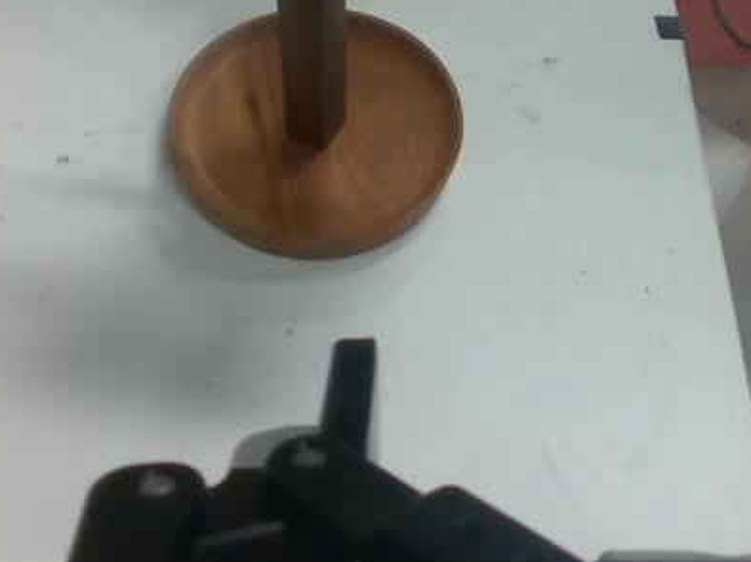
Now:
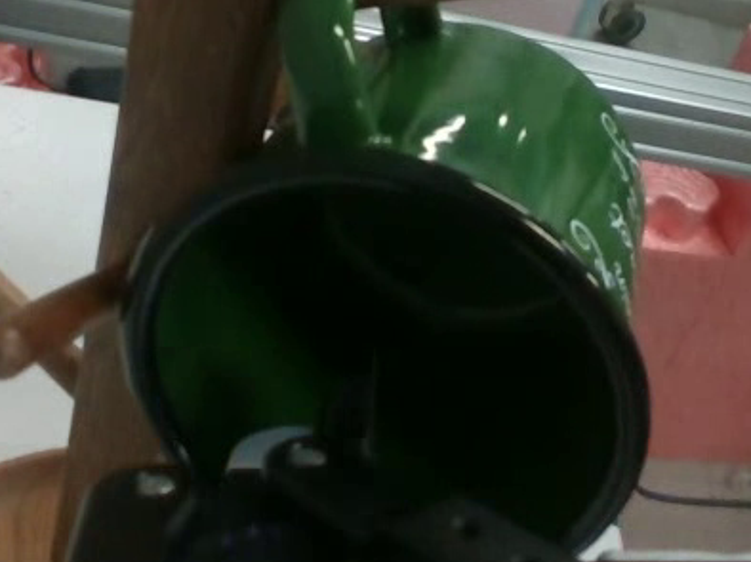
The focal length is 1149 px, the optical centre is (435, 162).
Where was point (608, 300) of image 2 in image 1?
out of view
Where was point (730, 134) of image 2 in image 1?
out of view
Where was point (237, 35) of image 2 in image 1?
out of view
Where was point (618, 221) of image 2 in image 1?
out of view
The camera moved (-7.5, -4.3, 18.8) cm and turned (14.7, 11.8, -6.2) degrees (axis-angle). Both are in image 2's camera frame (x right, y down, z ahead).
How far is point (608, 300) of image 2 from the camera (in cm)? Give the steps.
In image 1: out of view, so can't triangulate
Estimated depth ≈ 17.3 cm
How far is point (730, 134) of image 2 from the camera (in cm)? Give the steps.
In image 1: out of view, so can't triangulate
Estimated depth ≈ 89.6 cm
